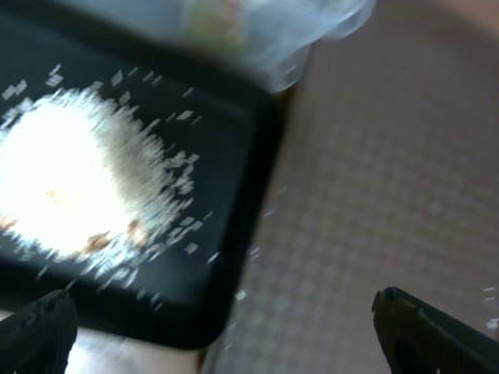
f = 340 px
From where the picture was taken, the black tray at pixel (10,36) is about 22.9 centimetres away.
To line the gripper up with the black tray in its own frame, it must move 6.4 centimetres up.
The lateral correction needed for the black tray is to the left.
